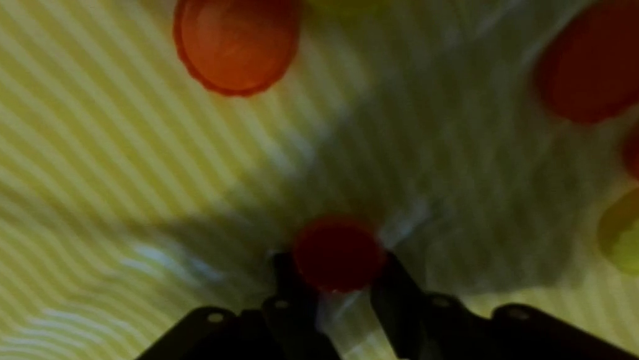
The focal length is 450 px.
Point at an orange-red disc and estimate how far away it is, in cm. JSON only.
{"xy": [236, 46], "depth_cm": 11.8}
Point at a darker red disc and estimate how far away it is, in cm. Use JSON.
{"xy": [594, 69], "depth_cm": 11.6}
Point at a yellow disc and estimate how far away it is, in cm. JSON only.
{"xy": [627, 232], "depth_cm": 14.3}
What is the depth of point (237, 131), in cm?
13.4
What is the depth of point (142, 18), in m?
0.12
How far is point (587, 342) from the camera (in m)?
0.11
